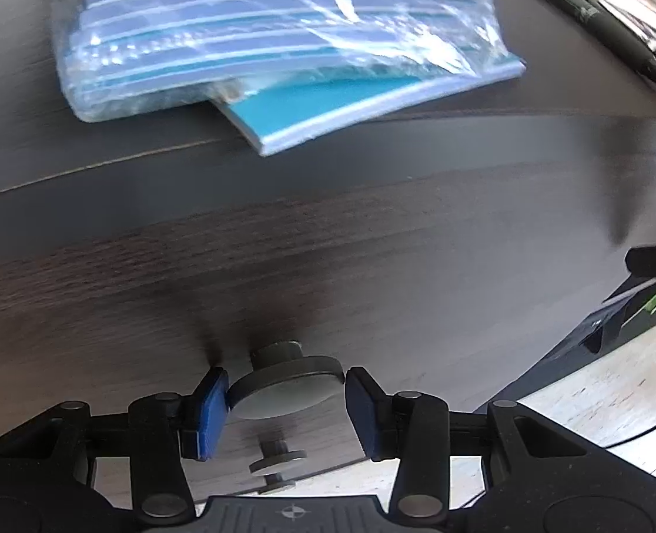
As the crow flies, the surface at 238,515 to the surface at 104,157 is 7.3 centimeters.
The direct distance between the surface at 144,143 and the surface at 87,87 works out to 2.0 centimeters.
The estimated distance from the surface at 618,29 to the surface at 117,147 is 24.4 centimeters.
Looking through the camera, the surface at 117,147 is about 8.2 centimeters away.
